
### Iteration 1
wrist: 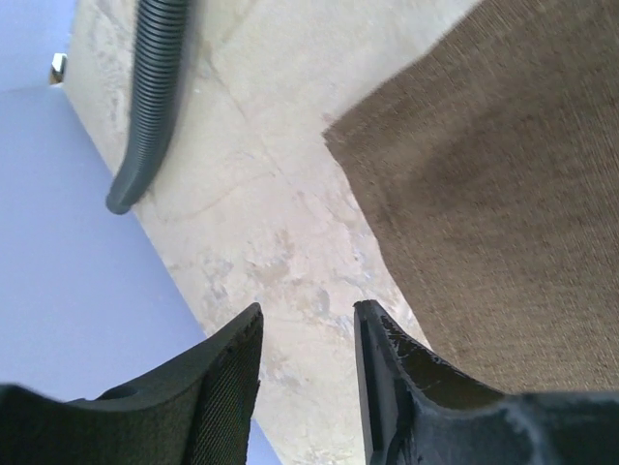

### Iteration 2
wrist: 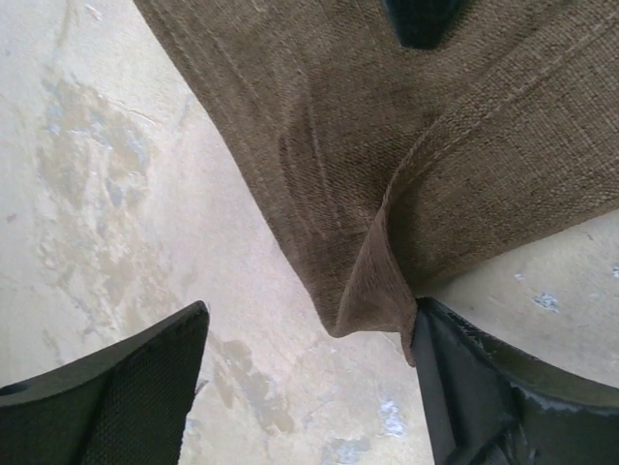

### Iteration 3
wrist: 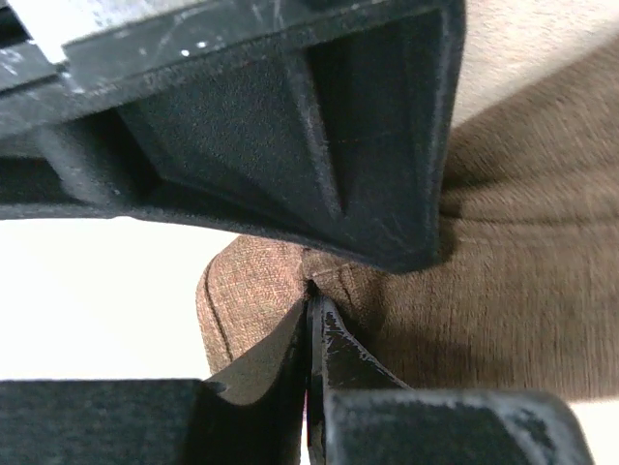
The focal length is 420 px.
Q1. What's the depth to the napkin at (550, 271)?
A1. 107 millimeters

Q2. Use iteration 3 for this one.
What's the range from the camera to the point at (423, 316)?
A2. 123 millimeters

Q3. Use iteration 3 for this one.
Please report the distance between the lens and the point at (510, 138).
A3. 108 millimeters

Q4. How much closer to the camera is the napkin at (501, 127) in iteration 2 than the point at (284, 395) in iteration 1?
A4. 237 millimeters

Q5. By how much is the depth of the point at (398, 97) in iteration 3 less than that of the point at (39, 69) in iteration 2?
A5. 150 millimeters

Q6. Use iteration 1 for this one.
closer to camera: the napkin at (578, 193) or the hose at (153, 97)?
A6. the napkin

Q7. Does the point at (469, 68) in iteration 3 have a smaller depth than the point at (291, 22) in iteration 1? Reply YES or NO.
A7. YES

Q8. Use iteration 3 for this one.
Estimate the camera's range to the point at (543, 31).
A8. 100 millimeters

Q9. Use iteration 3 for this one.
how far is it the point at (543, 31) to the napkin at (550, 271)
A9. 61 millimeters

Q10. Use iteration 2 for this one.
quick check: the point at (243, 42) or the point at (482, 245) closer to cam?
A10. the point at (482, 245)

